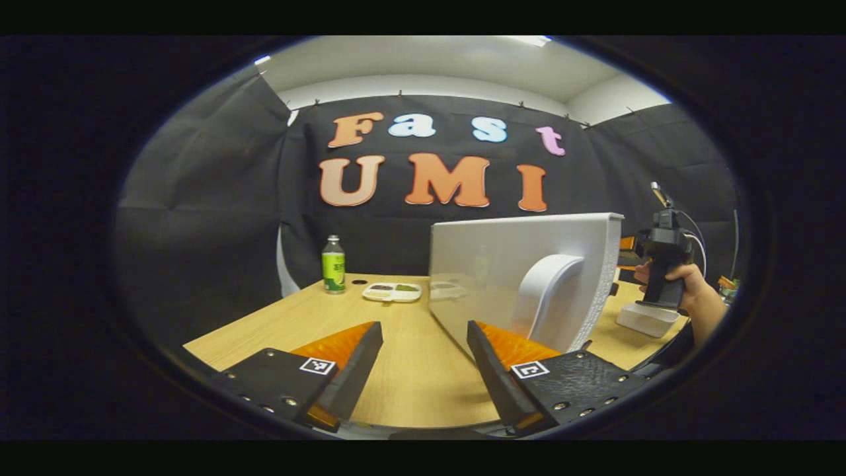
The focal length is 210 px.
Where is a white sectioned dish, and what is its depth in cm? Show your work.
Pixel: (391, 292)
Endpoints: (362, 291), (422, 293)
Size in pixels = sqrt((422 - 362)**2 + (293 - 291)**2) = 60 px
Real size ~ 17.4 cm
Distance = focal length * real size / size in pixels = 210 * 17.4 / 60 = 60.9 cm
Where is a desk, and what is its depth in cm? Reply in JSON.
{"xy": [410, 370], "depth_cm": 24.5}
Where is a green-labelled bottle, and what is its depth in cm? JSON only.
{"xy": [333, 266], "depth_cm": 55.7}
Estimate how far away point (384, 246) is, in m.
0.895
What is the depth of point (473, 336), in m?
0.132
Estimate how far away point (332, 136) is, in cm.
84.6
